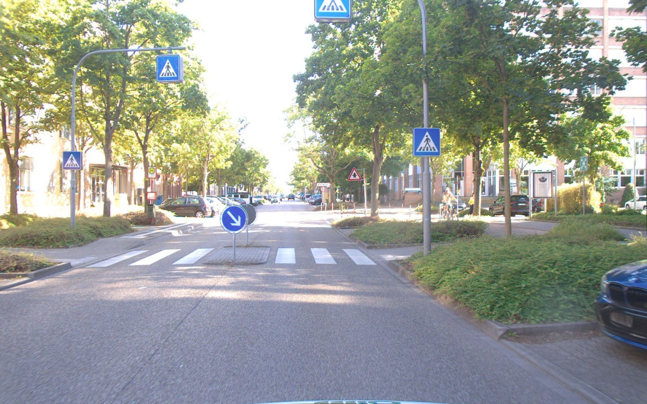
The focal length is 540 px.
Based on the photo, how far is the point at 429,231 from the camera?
1798 centimetres

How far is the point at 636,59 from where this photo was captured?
37.7ft

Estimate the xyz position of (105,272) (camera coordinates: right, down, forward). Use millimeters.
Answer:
(-4863, 1524, 11831)

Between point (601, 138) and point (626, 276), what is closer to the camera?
point (626, 276)

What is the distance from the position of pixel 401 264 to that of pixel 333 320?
554 centimetres

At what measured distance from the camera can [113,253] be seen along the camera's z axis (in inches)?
629

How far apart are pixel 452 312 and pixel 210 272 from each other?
5537 mm

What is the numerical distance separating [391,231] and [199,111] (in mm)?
15517

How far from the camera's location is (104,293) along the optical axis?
895 centimetres

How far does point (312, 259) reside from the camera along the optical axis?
13.9 m

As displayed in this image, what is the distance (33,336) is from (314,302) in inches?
145

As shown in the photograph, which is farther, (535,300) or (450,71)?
(450,71)

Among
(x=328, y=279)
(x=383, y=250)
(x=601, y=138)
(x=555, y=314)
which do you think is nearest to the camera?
(x=555, y=314)

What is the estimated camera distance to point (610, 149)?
37954mm

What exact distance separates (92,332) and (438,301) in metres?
5.00

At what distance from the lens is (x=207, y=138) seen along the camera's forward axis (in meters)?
46.1

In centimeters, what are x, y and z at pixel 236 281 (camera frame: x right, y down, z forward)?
(-172, 146, 1009)

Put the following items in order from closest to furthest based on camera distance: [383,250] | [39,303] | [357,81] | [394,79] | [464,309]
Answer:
[464,309] < [39,303] < [383,250] < [394,79] < [357,81]

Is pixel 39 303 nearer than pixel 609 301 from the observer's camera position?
No

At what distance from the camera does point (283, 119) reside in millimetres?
63427

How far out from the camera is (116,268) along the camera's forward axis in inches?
489

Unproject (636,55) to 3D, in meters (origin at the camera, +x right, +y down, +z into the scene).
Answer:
(6.54, -2.92, 11.59)

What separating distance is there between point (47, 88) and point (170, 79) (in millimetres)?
12373
